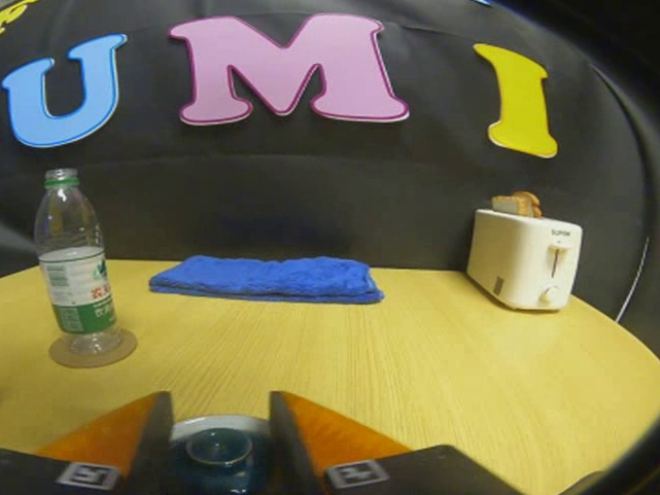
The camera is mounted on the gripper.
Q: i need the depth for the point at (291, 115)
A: Approx. 533 millimeters.
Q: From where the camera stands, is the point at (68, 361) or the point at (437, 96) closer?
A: The point at (68, 361).
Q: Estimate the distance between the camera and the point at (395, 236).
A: Approx. 632 millimeters.
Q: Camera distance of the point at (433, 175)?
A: Approx. 585 millimeters.
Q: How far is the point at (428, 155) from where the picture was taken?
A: Approx. 570 millimeters.
